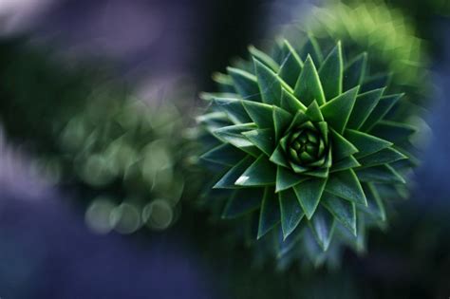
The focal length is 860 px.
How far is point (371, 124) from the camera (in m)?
0.32
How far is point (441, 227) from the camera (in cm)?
41.4
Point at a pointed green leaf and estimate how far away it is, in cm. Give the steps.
Pixel: (332, 73)
Endpoints: (329, 98), (338, 42)
Size in the image = sqrt((338 - 329)**2 + (98 - 42)**2) = 57 px
Actual size ~ 2.1 cm
Distance = focal length * actual size / size in the image = 860 * 2.1 / 57 = 31.7 cm
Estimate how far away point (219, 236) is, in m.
0.41
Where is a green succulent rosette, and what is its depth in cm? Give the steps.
Pixel: (305, 151)
Endpoints: (288, 41), (320, 263)
Size in the image = sqrt((320 - 288)**2 + (263 - 41)**2) = 224 px
Actual size ~ 8.1 cm
Distance = focal length * actual size / size in the image = 860 * 8.1 / 224 = 31.1 cm
